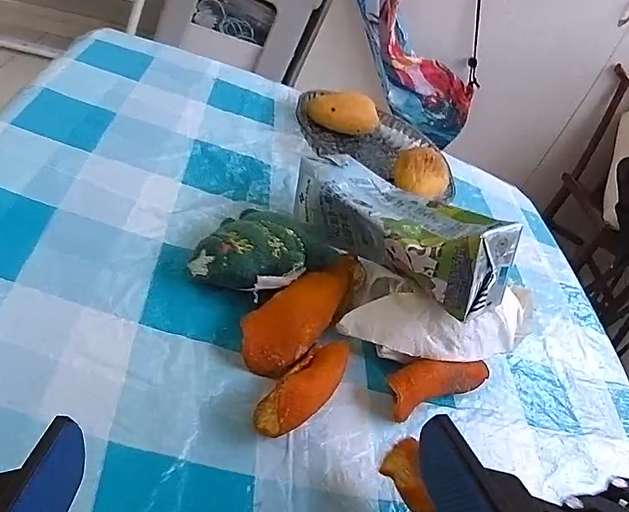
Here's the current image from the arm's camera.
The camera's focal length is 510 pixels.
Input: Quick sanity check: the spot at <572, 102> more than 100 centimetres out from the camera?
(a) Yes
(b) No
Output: a
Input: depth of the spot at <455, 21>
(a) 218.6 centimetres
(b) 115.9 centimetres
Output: b
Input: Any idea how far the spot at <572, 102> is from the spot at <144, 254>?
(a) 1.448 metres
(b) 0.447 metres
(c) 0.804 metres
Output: a
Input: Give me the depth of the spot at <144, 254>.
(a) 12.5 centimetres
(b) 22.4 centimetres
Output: b
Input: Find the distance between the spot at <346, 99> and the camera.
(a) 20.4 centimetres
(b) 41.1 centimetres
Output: b
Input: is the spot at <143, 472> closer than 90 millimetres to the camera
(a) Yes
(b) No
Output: b
